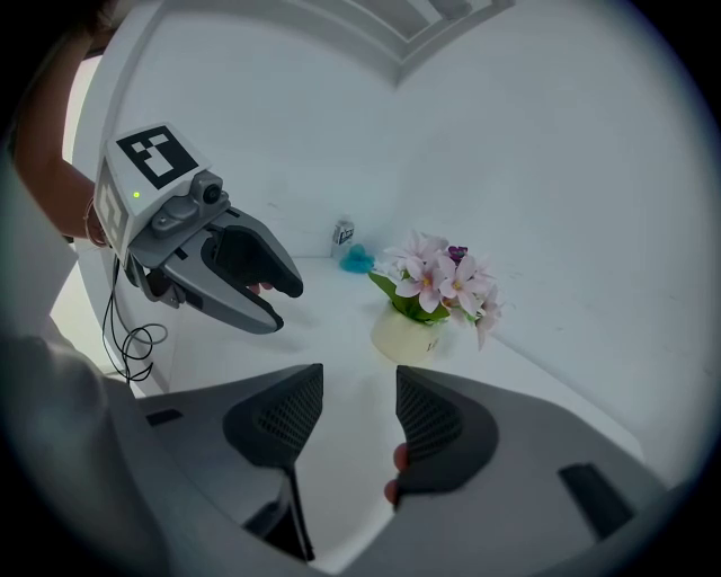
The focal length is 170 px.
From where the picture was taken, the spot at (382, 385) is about 217 millimetres away.
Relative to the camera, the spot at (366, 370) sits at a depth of 238 millimetres.
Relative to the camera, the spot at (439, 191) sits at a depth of 459 millimetres.
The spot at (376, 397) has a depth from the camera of 200 millimetres.
